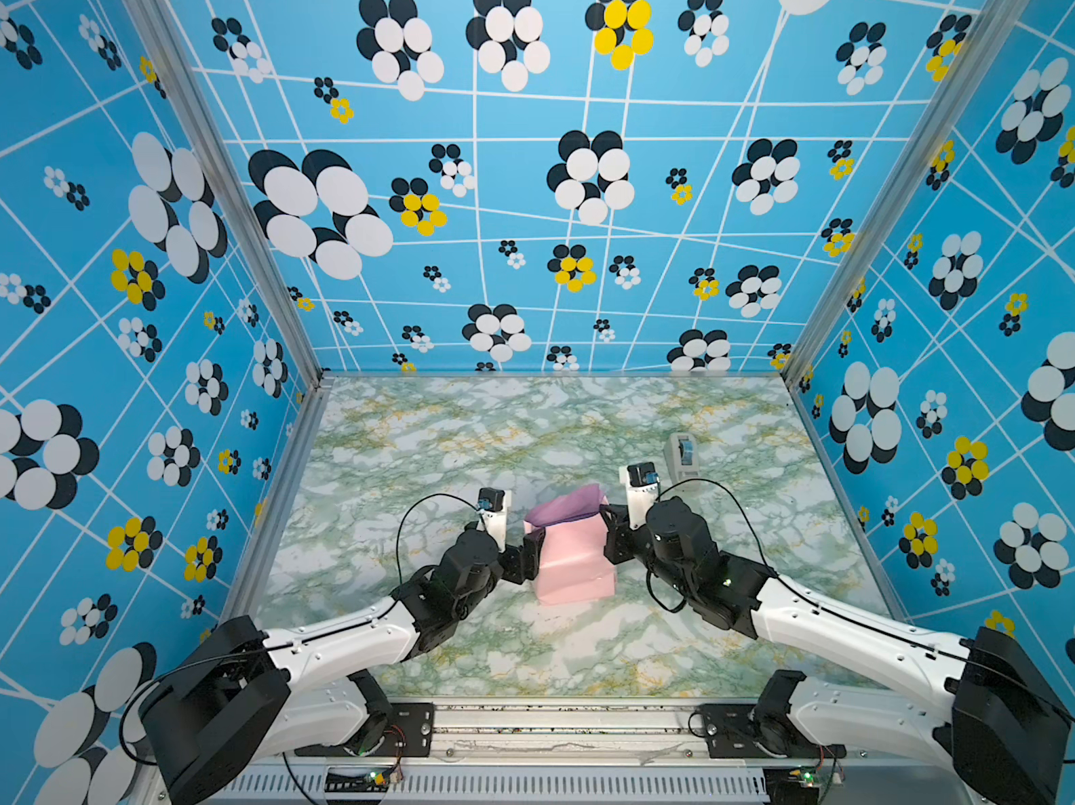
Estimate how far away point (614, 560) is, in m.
0.718
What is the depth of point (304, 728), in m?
0.544
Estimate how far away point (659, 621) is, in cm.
86.1
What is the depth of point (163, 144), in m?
0.759
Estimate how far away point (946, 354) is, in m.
0.821
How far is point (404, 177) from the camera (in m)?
0.909
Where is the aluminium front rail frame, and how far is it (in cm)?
(477, 754), 73.9 cm
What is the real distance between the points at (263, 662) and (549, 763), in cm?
47.9
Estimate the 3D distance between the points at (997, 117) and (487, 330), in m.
0.921
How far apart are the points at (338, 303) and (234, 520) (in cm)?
49.9
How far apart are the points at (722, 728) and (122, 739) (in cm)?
74.2
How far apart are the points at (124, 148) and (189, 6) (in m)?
0.228
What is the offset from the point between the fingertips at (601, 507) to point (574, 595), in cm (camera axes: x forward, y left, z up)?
5.5, 3.8, -16.4
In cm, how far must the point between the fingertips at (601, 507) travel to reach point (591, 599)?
18.4
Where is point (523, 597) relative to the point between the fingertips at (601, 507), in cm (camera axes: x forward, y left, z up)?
7.9, 12.7, -17.5
